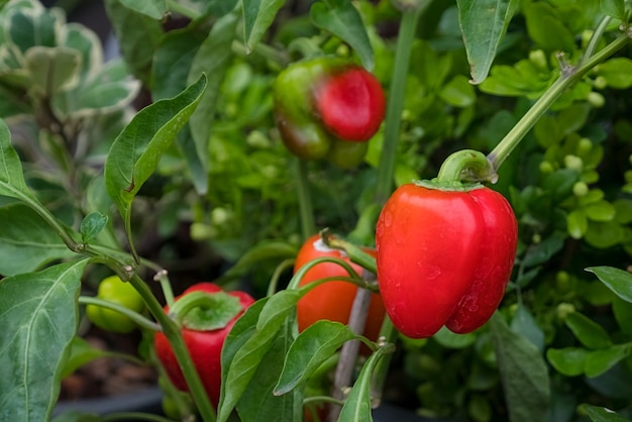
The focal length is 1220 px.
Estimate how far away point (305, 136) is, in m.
0.74
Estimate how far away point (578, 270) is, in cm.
79.7
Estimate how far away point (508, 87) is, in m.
0.70
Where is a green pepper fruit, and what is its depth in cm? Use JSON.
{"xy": [327, 109], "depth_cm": 71.9}
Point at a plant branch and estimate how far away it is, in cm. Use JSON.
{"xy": [550, 99], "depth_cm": 61.5}
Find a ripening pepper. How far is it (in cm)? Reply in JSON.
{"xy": [444, 256], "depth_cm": 57.8}
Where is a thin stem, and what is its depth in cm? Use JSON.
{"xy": [396, 105], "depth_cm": 74.0}
